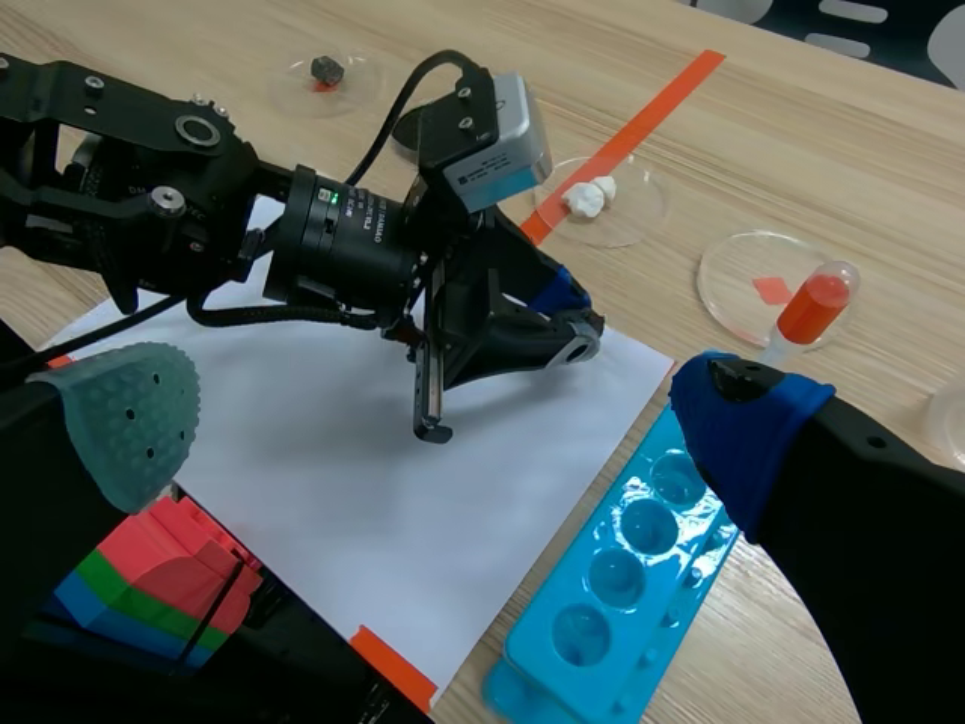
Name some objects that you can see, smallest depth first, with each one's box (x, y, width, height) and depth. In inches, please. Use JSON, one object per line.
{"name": "blue test tube rack", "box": [482, 407, 255, 317], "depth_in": 9.5}
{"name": "orange tape strip", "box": [350, 626, 87, 87], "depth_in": 9.9}
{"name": "red plastic block", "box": [98, 498, 163, 136], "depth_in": 10.1}
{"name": "test tube with orange cap", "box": [760, 261, 99, 107], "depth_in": 11.2}
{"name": "white paper sheet", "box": [83, 308, 588, 387], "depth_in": 12.1}
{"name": "clear petri dish", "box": [697, 231, 158, 120], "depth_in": 14.5}
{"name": "white lump", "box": [562, 176, 55, 43], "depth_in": 15.5}
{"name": "orange tape strip", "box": [522, 50, 203, 196], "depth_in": 15.9}
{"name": "clear petri dish", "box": [531, 155, 138, 94], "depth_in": 16.0}
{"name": "clear petri dish", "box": [268, 48, 116, 70], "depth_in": 19.2}

